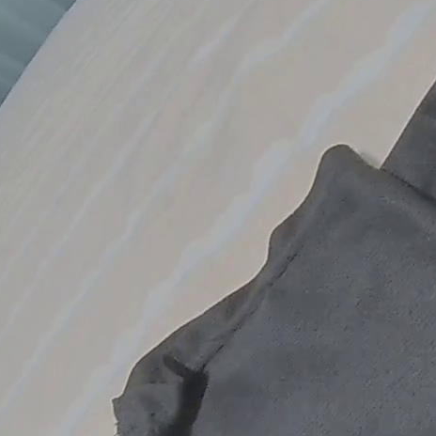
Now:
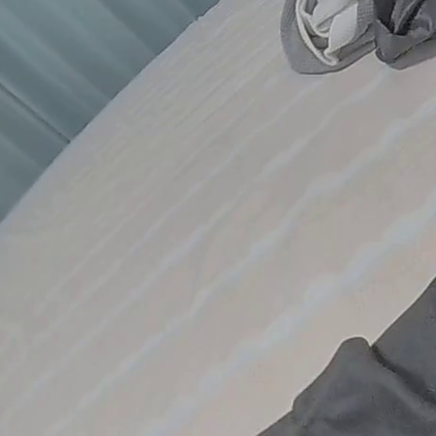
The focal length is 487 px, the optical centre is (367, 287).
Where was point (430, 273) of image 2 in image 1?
[408, 107]
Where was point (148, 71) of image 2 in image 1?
[61, 26]
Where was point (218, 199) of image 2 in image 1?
[142, 110]
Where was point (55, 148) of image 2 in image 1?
out of view
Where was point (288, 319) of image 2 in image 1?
[238, 207]
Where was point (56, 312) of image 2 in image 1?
out of view
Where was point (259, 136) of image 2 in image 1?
[181, 36]
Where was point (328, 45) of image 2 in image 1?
out of view
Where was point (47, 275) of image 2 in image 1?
out of view
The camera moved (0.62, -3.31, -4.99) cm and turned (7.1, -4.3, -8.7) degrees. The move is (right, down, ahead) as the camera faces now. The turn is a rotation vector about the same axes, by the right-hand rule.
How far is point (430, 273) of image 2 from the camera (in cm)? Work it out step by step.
Match in image 1: (408, 107)
Lens distortion: too large to triangulate
Estimated depth ≈ 22.2 cm
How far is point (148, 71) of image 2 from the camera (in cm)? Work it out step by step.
Match in image 1: (61, 26)
Lens distortion: too large to triangulate
Estimated depth ≈ 102.7 cm
